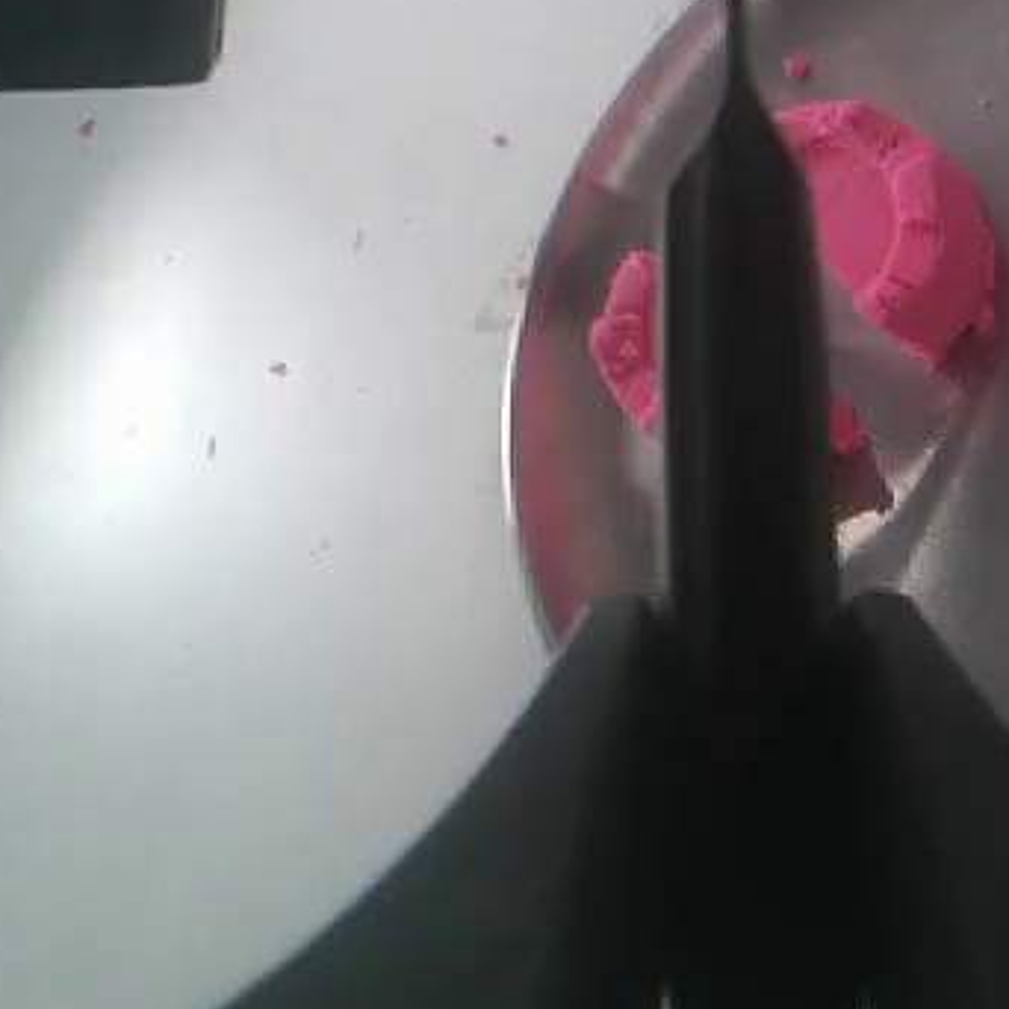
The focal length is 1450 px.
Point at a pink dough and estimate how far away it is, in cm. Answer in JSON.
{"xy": [904, 231], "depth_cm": 31.9}
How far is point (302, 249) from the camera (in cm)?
47.8
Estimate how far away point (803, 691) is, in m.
0.109
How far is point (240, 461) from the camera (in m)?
0.446
